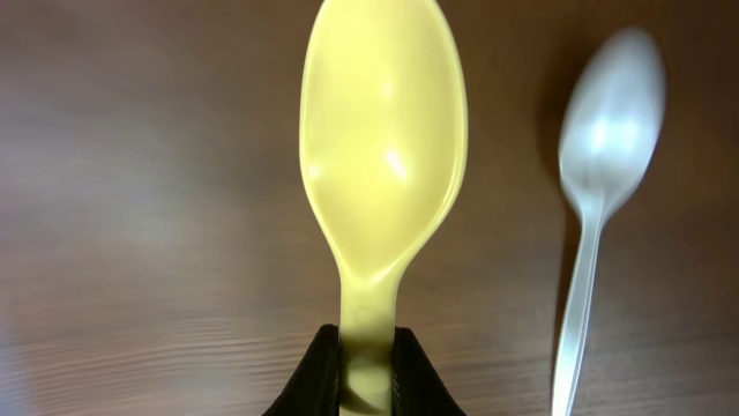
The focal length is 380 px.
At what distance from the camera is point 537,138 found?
166mm

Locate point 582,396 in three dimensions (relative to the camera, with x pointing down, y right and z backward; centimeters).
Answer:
(9.4, 10.7, -18.4)

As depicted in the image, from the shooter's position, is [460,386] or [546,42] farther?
[460,386]

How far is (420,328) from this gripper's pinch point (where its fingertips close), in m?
0.094

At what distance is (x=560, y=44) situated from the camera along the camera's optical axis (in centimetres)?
16.0

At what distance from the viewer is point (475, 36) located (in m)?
0.161

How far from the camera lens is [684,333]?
178 millimetres

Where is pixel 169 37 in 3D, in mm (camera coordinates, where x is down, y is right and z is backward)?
(-75, -87, -165)

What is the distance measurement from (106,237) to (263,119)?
97 mm

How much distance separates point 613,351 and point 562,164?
9.8 cm

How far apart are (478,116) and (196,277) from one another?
0.152m

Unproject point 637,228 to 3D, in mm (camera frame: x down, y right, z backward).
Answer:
(10, 125, -171)

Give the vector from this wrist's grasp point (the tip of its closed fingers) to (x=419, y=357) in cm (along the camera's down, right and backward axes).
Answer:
(-0.5, 1.1, 2.0)

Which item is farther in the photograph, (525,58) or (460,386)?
(460,386)

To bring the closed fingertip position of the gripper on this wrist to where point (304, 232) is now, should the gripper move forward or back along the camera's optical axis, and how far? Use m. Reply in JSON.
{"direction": "forward", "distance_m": 0.081}

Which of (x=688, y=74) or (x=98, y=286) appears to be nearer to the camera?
(x=688, y=74)

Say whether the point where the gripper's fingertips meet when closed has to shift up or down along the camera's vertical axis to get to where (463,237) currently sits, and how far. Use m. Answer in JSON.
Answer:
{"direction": "up", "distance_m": 0.021}

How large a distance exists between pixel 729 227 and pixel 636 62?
0.294 feet

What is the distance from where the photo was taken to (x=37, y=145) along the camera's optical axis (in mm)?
174

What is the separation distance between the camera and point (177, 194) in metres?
0.175

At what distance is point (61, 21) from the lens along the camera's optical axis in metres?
0.165

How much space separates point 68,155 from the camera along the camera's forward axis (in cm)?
17.4

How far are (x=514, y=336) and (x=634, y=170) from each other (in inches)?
3.60

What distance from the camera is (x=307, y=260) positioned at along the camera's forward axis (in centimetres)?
17.8

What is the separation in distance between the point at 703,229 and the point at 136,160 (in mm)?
264
